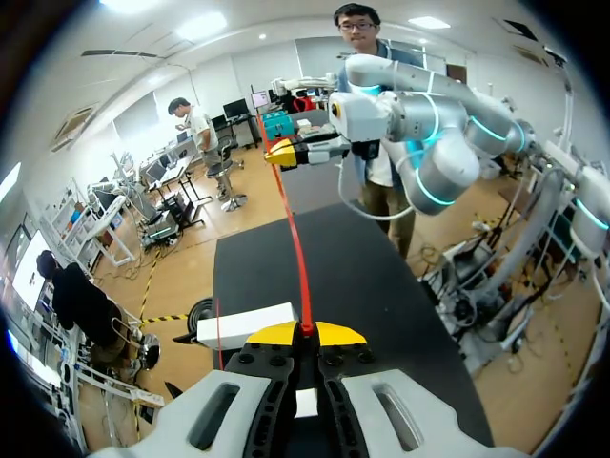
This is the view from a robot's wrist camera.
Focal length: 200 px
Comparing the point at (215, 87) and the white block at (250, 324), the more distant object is the point at (215, 87).
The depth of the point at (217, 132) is 3.79 m.
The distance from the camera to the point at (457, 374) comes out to 0.33 m.
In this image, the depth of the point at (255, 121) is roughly 4.08 m.
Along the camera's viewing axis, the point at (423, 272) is 1.42 m out.
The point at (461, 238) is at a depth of 1.57 m.
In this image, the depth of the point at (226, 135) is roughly 3.94 m.
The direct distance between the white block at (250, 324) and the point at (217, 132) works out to 4.63 m.
